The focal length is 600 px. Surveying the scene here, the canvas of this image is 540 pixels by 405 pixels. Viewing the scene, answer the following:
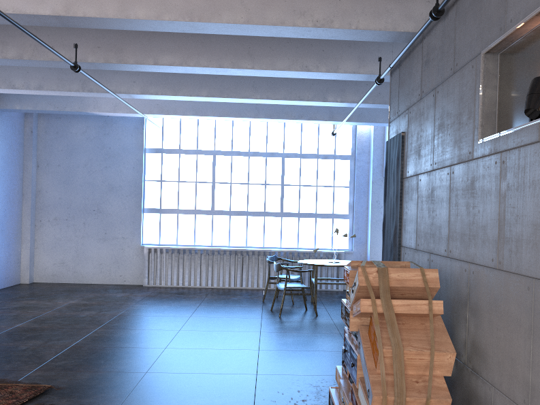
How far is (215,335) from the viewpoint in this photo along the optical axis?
7.92 meters

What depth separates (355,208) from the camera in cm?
1330

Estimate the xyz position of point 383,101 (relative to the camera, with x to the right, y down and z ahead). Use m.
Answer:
(1.84, -1.65, 9.77)

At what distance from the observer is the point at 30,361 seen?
6.44m

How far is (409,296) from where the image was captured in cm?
388

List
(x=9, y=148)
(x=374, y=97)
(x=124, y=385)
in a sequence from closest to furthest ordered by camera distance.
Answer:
(x=124, y=385) → (x=374, y=97) → (x=9, y=148)

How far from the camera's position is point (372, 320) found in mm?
3799

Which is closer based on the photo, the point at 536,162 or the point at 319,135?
the point at 536,162

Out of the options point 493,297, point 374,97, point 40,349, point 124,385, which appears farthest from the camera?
point 374,97

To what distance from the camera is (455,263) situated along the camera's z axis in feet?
14.1

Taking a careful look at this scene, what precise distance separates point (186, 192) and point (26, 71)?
454 centimetres

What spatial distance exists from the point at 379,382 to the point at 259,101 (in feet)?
23.0

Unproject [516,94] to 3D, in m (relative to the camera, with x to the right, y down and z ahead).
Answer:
(1.48, -0.65, 3.58)

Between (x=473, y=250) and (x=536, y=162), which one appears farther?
(x=473, y=250)

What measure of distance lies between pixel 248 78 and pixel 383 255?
4240mm

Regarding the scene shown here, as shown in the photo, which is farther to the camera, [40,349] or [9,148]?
[9,148]

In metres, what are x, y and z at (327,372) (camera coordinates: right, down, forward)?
(0.60, 1.76, 6.16)

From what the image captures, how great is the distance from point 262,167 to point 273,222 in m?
1.26

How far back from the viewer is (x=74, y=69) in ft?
23.7

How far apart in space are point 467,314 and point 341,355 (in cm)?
315

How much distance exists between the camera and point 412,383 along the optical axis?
352cm

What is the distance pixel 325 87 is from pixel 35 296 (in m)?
6.43

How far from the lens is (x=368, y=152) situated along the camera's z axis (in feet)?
43.7
